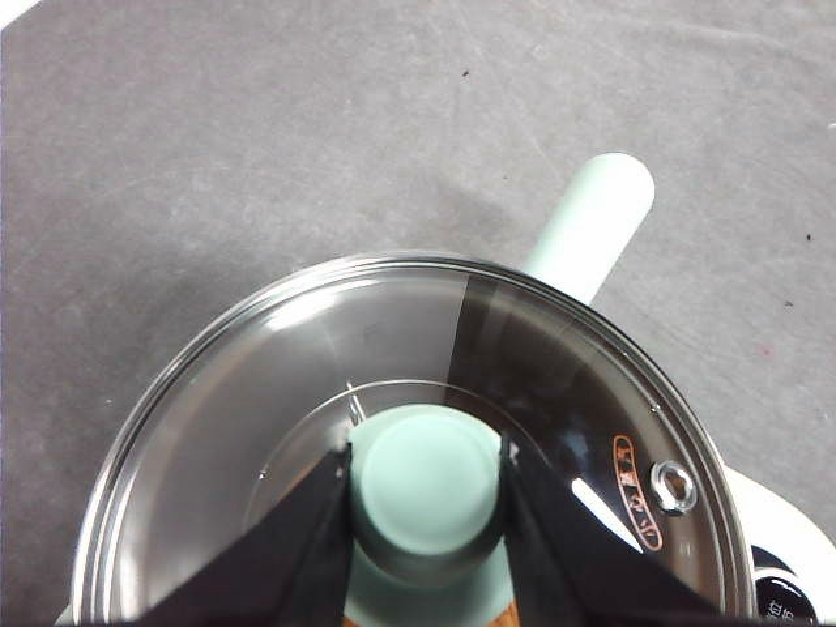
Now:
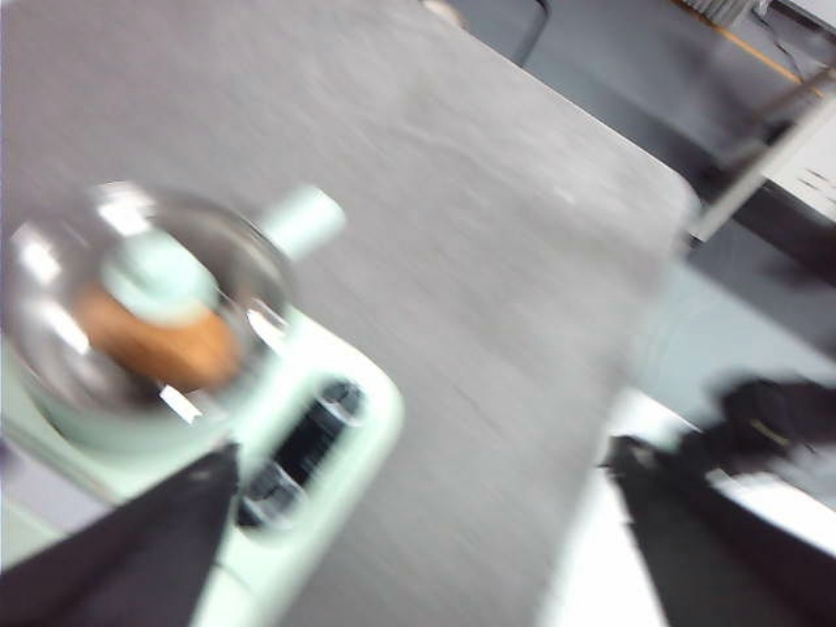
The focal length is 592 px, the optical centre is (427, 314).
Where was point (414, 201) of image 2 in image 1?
[727, 149]
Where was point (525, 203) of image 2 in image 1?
out of view
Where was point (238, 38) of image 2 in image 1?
out of view
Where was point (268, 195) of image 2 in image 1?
[497, 178]
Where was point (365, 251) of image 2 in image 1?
[666, 250]
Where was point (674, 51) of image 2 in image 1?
out of view
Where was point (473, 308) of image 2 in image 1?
out of view
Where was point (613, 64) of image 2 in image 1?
out of view
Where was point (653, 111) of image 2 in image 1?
out of view
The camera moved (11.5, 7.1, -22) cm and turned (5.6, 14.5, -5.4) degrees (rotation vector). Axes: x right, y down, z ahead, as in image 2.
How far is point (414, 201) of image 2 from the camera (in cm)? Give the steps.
In image 1: (727, 149)
Lens distortion: small
Without the rotation = (727, 149) rotated by (-5.6, -14.5, 5.4) degrees = (563, 241)
Disparity in x = 563 - 414 = 149 px
Pixels from centre = 563 - 427 = 136 px
Depth = (focal length * move right - pixels from centre * move ahead) / disparity = (592 * 11.5 - 136 * (-22)) / 149 = (6808 - (-2992)) / 149 = 9800 / 149 = 65.8 cm
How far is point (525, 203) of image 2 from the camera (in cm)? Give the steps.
In image 1: out of view, so can't triangulate
Depth by eye ~ 72.1 cm
